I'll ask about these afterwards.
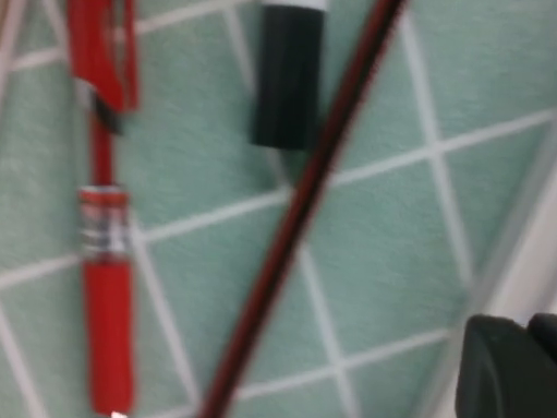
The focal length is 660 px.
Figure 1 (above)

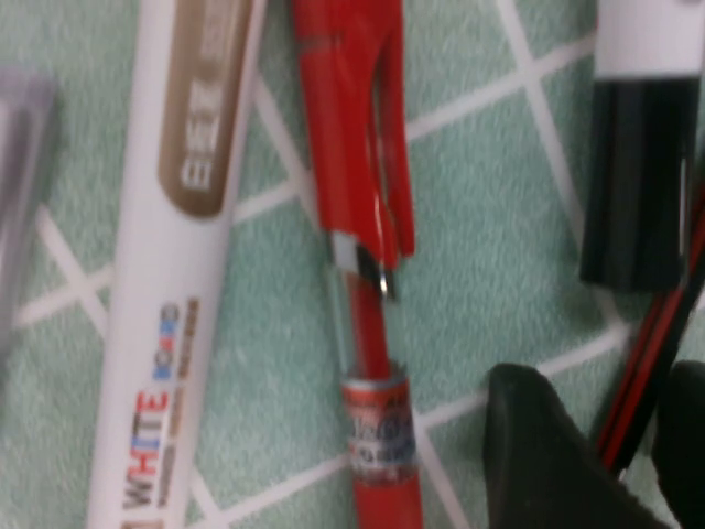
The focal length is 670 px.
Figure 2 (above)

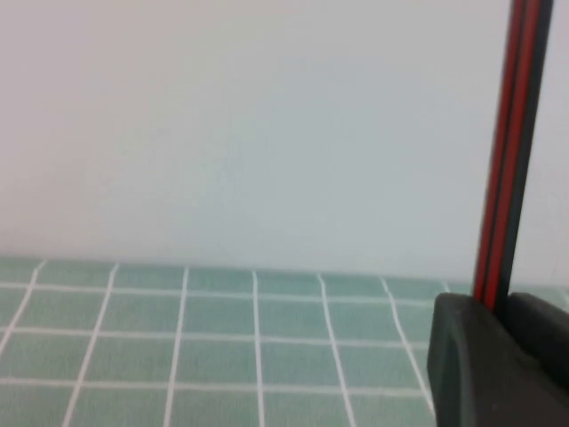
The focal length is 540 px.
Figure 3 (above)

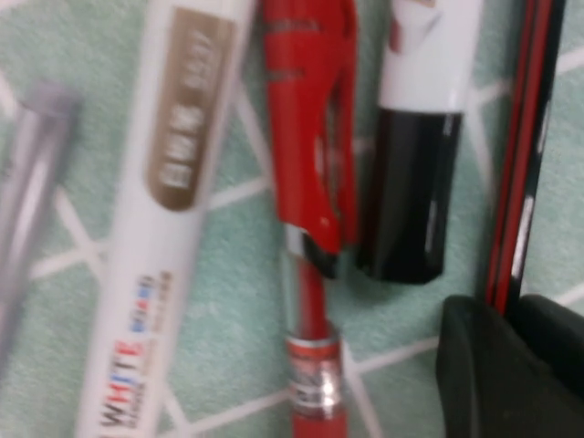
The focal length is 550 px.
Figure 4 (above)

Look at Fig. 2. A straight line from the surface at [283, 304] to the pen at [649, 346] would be 6.1 cm long.
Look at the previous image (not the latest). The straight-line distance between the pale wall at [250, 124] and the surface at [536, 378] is 29.6 cm.
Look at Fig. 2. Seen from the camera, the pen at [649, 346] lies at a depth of 11.2 cm.
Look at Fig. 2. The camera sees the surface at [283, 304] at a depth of 10.9 cm.
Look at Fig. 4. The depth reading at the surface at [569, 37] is 9.8 cm.
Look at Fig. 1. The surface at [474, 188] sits 16.2 cm from the camera.
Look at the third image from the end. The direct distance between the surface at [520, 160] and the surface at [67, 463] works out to 8.9 cm.
